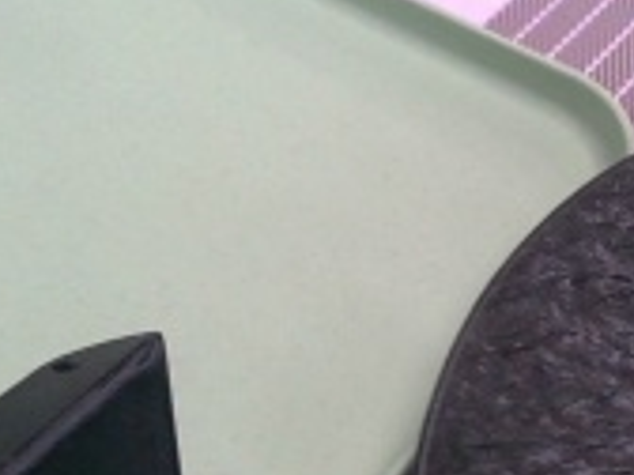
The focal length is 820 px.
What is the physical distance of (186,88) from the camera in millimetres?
265

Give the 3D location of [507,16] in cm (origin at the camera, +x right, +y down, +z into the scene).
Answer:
(5.9, -6.9, 25.4)

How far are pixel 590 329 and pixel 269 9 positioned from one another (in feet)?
0.53

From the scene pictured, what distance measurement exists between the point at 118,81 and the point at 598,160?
148 mm

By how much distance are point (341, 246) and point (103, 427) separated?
0.459 feet

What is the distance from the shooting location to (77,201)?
247 mm

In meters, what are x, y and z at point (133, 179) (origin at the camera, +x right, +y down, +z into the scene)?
(-0.049, -0.016, 0.247)

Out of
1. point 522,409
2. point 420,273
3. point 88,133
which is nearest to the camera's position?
point 522,409

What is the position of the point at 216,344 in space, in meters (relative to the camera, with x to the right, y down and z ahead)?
(-0.023, 0.027, 0.209)

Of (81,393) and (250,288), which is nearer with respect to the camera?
(81,393)

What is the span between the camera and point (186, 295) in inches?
8.64

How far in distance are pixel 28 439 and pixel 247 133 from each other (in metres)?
0.18

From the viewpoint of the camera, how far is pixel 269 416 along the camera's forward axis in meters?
0.19

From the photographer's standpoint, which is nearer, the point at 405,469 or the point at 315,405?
the point at 405,469

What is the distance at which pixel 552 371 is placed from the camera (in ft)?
0.53

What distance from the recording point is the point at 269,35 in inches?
10.63

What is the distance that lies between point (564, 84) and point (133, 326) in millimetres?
129

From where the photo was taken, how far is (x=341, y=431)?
18.7 centimetres

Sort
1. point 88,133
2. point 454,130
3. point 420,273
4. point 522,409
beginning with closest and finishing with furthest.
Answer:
point 522,409
point 420,273
point 454,130
point 88,133

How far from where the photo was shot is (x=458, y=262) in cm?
20.6

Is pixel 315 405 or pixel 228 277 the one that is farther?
pixel 228 277

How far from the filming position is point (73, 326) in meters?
0.22

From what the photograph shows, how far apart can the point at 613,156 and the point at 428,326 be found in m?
0.07
